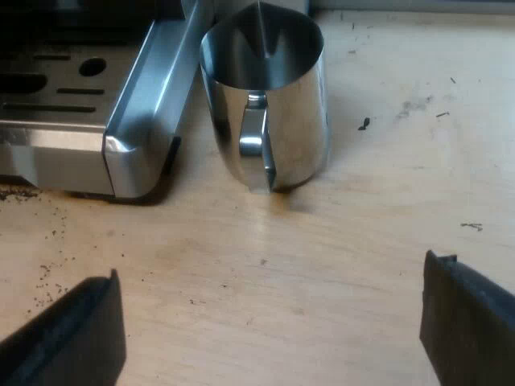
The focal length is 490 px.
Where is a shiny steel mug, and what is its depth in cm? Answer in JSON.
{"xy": [261, 55], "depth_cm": 31.8}
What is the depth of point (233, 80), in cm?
31.2
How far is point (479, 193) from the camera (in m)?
0.318
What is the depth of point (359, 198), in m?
0.325
